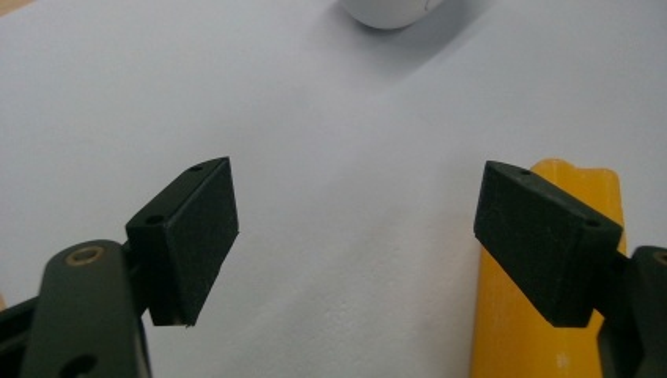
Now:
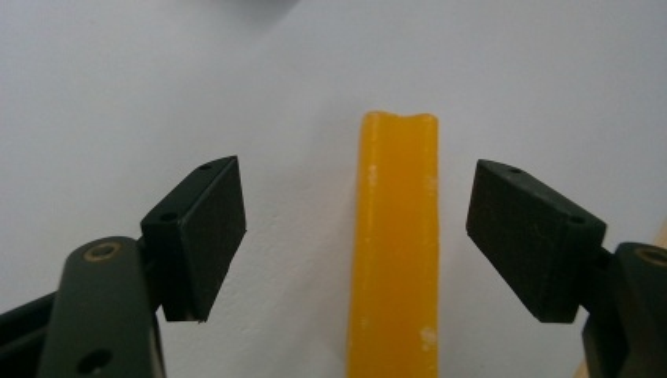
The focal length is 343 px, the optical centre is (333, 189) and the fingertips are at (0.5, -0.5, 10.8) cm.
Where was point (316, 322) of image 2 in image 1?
[434, 365]
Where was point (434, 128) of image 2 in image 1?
[616, 182]
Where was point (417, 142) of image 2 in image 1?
[598, 193]
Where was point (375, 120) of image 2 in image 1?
[554, 166]
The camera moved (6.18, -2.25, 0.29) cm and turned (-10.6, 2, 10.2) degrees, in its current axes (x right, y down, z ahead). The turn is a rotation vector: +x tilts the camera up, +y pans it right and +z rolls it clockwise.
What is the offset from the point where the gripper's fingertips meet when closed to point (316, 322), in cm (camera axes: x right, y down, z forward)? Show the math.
Same point in image 1: (434, 365)
Lens distortion: small
Without the rotation = (434, 365) rotated by (10.6, -2, -10.2) degrees = (437, 272)
Parallax in x = 437 - 316 = 121 px
Pixels from centre = 437 - 333 = 104 px
Depth = (focal length · move right - pixels from centre · move ahead) / parallax = (343 · 6.18 - 104 · 0.29) / 121 = (2119.74 - 30.16) / 121 = 2089.58 / 121 = 17.3 cm
Right of the camera = (x - centre x) · depth / focal length = (316 - 333) · 17.3 / 343 = -0.9 cm
Down from the camera = (y - centre y) · depth / focal length = (322 - 189) · 17.3 / 343 = 6.7 cm
Offset = (right, down, depth) - fingertips = (-0.9, 6.7, 17.3) - (0.5, -0.5, 10.8) = (-1.4, 7.2, 6.5) cm
If I closed now, would that point be between the fingertips? no
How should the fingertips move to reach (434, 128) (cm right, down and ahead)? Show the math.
Same point in image 1: (616, 182)
Lens distortion: small
Without the rotation = (616, 182) rotated by (10.6, -2, -10.2) degrees = (594, 69)
Parallax in x = 594 - 434 = 160 px
Pixels from centre = 594 - 333 = 261 px
Depth = (focal length · move right - pixels from centre · move ahead) / parallax = (343 · 6.18 - 261 · 0.29) / 160 = (2119.74 - 75.69) / 160 = 2044.05 / 160 = 12.8 cm
Right of the camera = (x - centre x) · depth / focal length = (434 - 333) · 12.8 / 343 = 3.8 cm
Down from the camera = (y - centre y) · depth / focal length = (128 - 189) · 12.8 / 343 = -2.3 cm
Offset = (right, down, depth) - fingertips = (3.8, -2.3, 12.8) - (0.5, -0.5, 10.8) = (3.3, -1.8, 2.0) cm
If I closed now, would that point be between the fingertips? no
